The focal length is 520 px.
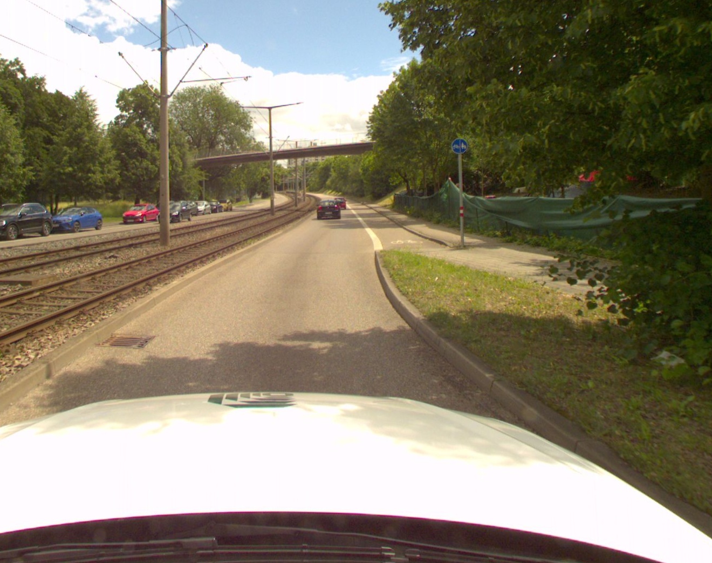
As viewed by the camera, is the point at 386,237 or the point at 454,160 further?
the point at 454,160

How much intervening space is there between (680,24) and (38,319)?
7121mm

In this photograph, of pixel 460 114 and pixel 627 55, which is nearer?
pixel 627 55

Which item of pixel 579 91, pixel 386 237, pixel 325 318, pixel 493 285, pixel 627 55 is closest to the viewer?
pixel 579 91

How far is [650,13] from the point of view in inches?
166

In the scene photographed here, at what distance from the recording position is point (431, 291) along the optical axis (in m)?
7.71

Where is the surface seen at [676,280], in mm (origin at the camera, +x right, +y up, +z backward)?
(2089, 57, -4160)

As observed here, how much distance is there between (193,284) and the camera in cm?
896

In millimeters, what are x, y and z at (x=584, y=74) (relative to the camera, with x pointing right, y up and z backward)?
(1854, 1740, -4682)

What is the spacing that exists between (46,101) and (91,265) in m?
36.0

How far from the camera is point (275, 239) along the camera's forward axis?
19533 mm

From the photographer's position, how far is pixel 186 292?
821 centimetres

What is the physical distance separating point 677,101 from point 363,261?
8.82m

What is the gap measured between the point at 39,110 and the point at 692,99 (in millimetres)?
43968

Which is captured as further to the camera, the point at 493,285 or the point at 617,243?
the point at 493,285

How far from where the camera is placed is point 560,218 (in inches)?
530

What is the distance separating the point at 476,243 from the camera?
16145 mm

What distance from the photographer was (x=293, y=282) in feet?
31.6

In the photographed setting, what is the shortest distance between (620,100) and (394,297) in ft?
15.4

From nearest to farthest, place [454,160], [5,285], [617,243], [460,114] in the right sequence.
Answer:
[617,243]
[460,114]
[5,285]
[454,160]

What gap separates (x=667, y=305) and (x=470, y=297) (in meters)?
3.06

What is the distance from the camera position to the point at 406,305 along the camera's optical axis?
7.12 metres

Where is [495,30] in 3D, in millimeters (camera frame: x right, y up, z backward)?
(960, 1768, -3789)
